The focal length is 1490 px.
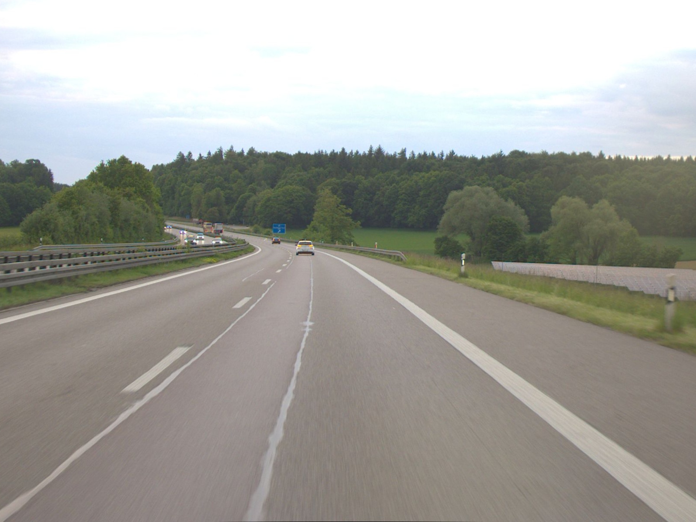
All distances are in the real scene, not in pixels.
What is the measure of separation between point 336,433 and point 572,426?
198 cm

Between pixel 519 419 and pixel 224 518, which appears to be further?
pixel 519 419

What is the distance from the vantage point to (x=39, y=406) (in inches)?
520

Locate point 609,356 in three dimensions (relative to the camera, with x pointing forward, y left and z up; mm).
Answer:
(19200, -3359, -1228)

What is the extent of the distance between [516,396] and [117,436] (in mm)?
4505

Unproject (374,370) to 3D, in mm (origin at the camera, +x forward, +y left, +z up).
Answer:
(17022, -304, -1248)

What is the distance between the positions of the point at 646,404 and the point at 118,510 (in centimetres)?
669

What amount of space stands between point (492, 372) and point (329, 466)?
7210 mm

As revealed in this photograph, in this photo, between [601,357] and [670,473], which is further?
[601,357]

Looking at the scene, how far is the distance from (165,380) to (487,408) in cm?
399

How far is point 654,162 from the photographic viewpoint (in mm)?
25892

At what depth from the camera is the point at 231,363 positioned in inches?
706

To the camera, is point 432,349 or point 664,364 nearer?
point 664,364

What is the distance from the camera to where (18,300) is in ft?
106

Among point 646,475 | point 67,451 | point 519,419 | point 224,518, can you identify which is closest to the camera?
point 224,518

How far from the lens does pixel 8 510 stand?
8.25 metres

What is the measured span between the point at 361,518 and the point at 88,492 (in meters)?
1.74

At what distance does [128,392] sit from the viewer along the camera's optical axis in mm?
14571

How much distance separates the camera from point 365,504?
8.46 m

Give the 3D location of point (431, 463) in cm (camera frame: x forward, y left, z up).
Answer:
(997, -56, -134)

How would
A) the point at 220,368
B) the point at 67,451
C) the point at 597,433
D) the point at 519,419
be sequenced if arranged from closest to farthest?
1. the point at 67,451
2. the point at 597,433
3. the point at 519,419
4. the point at 220,368

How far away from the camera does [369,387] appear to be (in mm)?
15112

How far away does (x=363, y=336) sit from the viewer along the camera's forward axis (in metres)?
23.0
